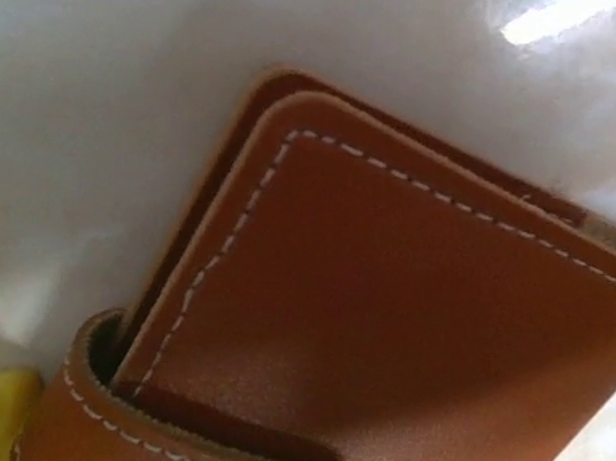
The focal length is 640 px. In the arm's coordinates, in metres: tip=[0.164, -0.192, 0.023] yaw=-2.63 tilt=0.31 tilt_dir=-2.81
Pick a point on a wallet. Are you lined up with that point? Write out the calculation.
Wallet: pixel (405, 336)
Going straight down, the gripper lands at: (367, 409)
Gap right in the image ≈ 0.002 m
Gap up in the image ≈ 0.022 m
Image right, in the arm's axes = (cos(yaw), sin(yaw)) = (cos(-2.63), sin(-2.63)) = (-0.872, -0.490)
Image up, in the arm's axes = (-sin(yaw), cos(yaw)) = (0.490, -0.872)
Move = gap right · image right + gap up · image up = 0.002 · (-0.872, -0.490) + 0.022 · (0.490, -0.872) = (0.009, -0.020) m
Goal = tip + move = (0.164, -0.192) + (0.009, -0.020) = (0.173, -0.212) m
Length of the move = √(0.009² + (-0.020)²) = 0.022 m
Lined up (within 0.02 m)? 0.022 ≥ 0.02, so no
